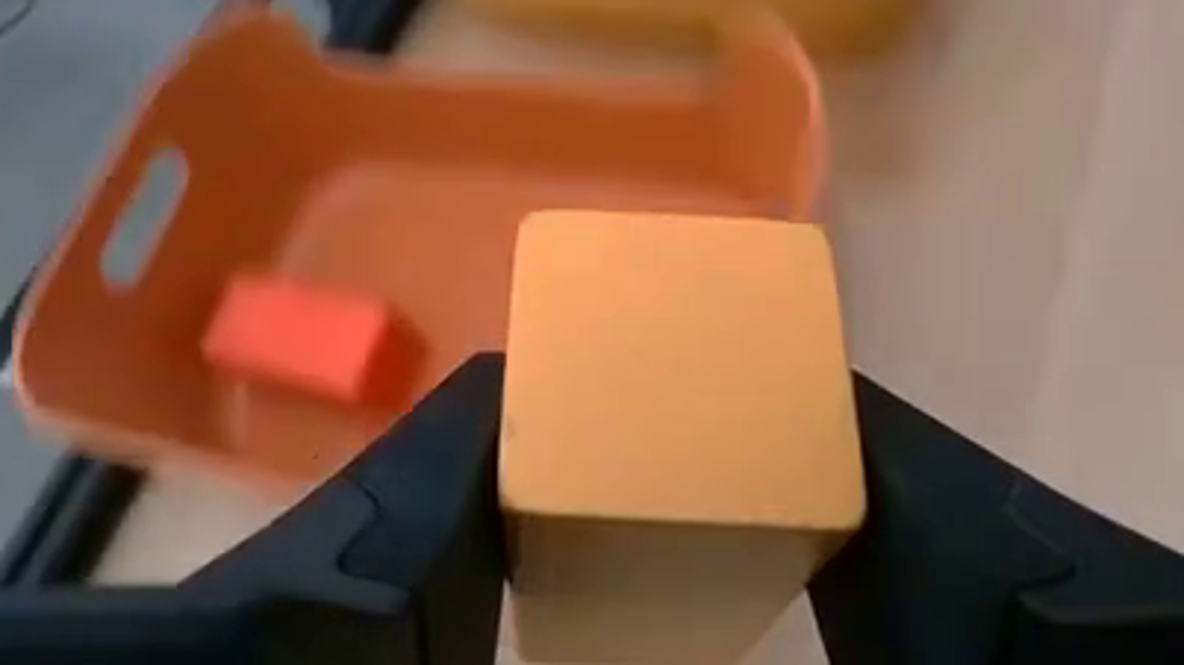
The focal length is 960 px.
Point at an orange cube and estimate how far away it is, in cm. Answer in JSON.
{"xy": [672, 428], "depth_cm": 8.2}
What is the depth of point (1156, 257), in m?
0.26
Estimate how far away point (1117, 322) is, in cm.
25.7
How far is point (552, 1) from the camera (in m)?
0.35
